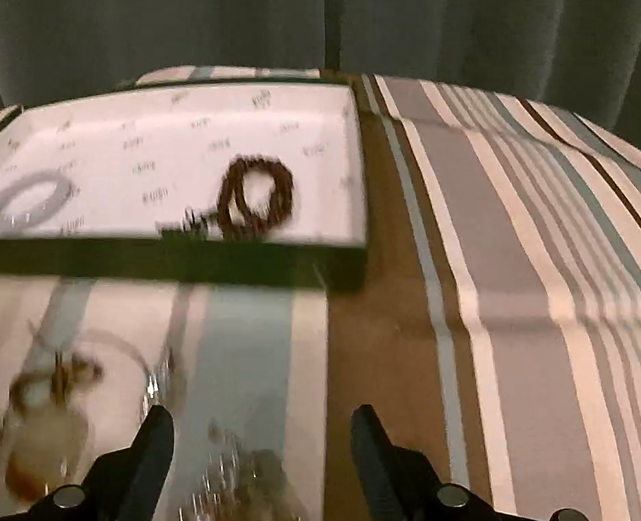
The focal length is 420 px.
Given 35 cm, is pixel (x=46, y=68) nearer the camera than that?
no

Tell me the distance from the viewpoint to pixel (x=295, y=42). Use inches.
25.4 in

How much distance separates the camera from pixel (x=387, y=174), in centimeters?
29.1 cm

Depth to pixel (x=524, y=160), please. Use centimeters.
32.7 cm

